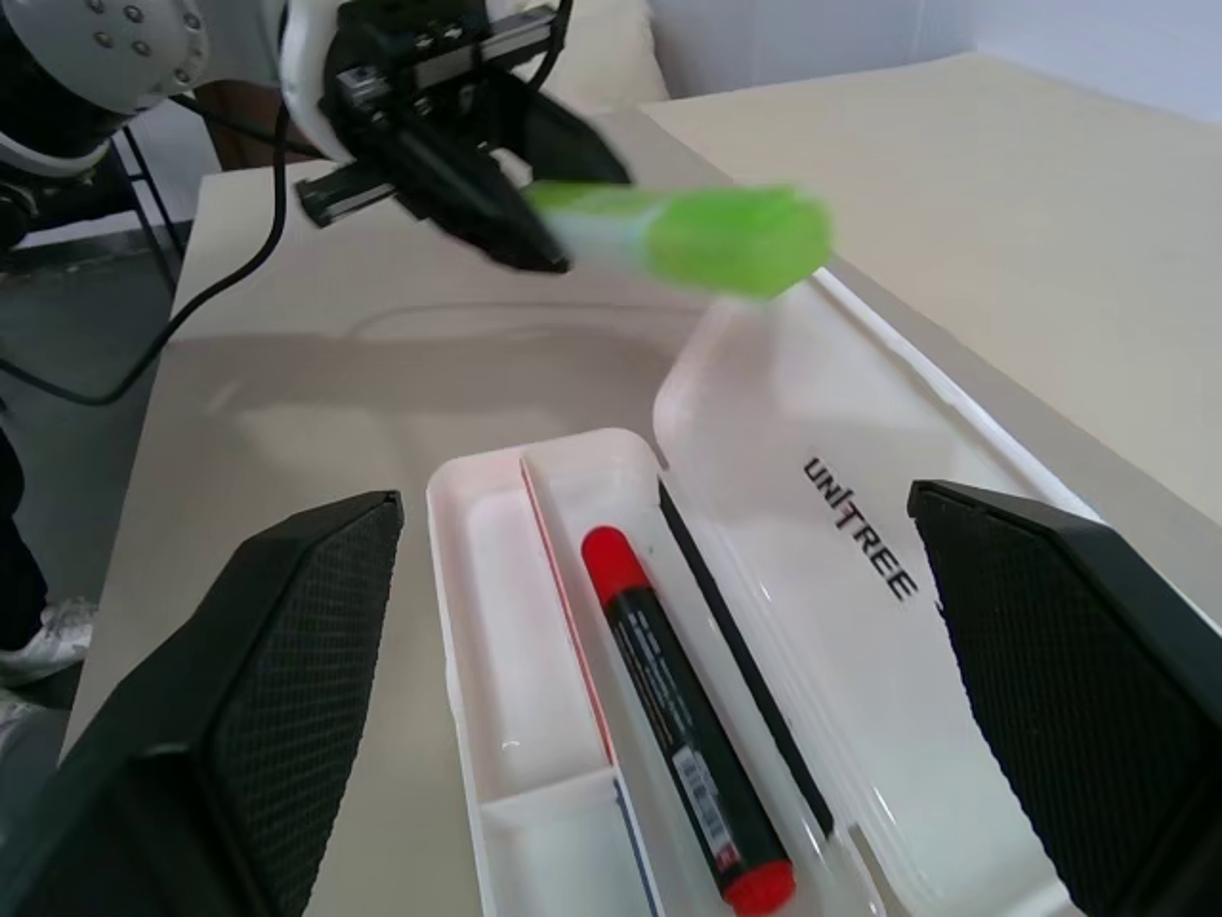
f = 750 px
In this picture, how far from the camera is the red marker at (676, 717) in inches? Number only.
Answer: 8
Wider than 2 inches? I mean the green marker at (695, 234).
Answer: No
Estimate the distance that separates the green marker at (695, 234) and the red marker at (676, 717). I need it in inches. Number only.
Answer: 5
